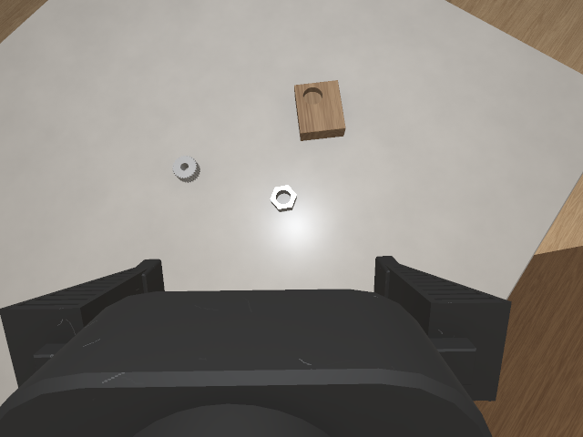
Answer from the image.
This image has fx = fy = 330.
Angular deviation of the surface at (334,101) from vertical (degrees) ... 90
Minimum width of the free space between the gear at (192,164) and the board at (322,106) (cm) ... 12.3
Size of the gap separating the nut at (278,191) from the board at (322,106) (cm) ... 6.2
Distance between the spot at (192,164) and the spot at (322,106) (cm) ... 16.4
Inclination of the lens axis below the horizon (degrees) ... 76
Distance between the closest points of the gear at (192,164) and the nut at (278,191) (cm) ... 9.2
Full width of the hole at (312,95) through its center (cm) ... 2.3
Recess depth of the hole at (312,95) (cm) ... 0.9
